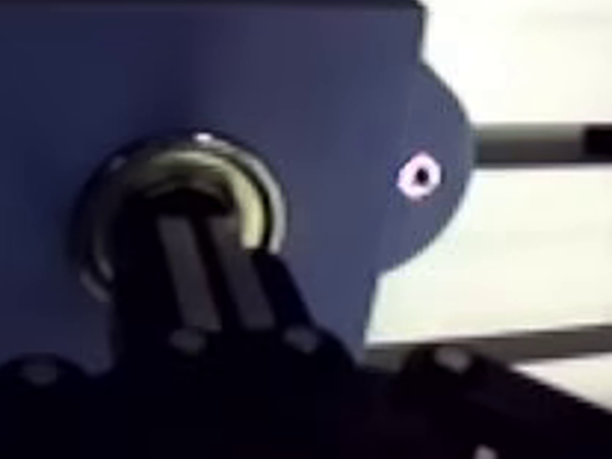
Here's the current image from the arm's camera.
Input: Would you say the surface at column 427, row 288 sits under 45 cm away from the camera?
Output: yes
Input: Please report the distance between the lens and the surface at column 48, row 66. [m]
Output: Its depth is about 0.16 m.
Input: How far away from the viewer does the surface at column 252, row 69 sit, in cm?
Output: Looks like 17 cm.
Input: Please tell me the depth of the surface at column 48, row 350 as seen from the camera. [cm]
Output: Close to 18 cm.
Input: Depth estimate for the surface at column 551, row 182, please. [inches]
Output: Roughly 9 in.
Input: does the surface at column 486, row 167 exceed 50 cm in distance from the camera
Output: no
